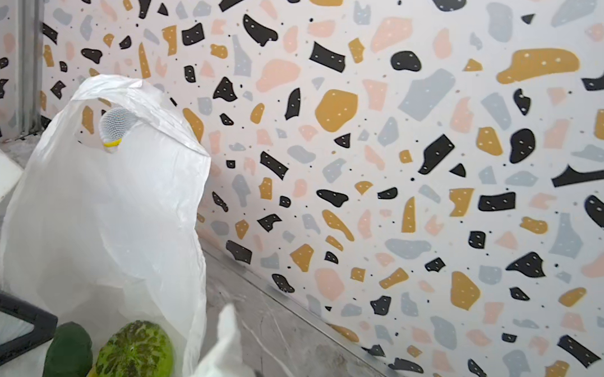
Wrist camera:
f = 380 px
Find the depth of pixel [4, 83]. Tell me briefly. It's about 65.0 cm away.
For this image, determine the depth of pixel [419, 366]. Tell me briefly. Looks like 69.2 cm.
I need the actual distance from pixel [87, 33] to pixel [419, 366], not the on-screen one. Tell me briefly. Close to 80.3 cm.
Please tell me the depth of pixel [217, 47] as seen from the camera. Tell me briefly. Pixel [217, 47] sits about 57.4 cm away.
